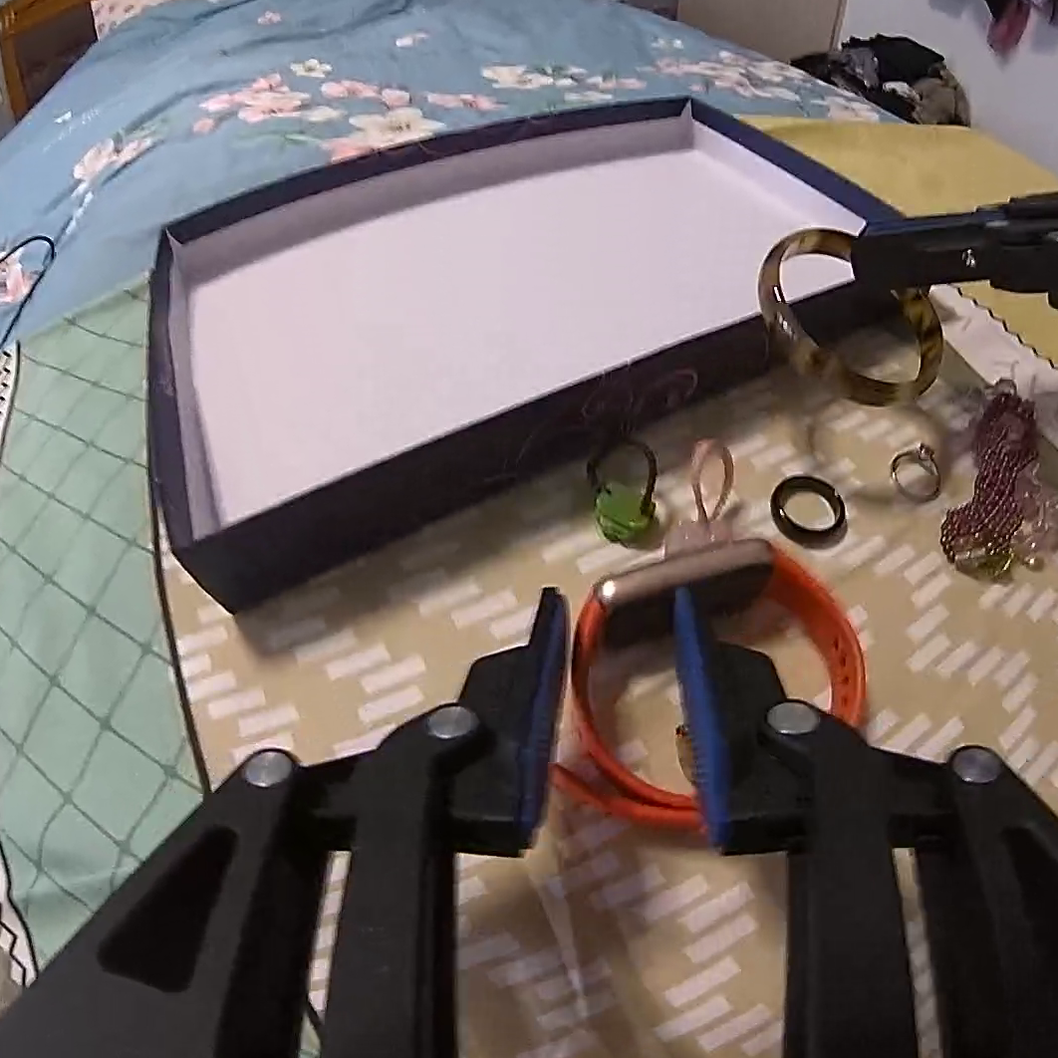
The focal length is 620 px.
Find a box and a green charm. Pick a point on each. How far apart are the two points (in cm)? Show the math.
Box: pixel (382, 338), depth ≈ 20.7 cm
Green charm: pixel (625, 513), depth ≈ 16.1 cm
Difference in the image plane ≈ 10.4 cm
Depth difference = 20.7 - 16.1 = 4.6 cm
Distance = √(difference in the image plane² + depth difference²) = √(10.4² + 4.6²) = 11.4 cm
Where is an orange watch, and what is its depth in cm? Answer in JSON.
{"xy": [730, 577], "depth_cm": 13.6}
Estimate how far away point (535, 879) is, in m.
0.104
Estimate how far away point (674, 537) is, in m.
0.165
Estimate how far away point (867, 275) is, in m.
0.179
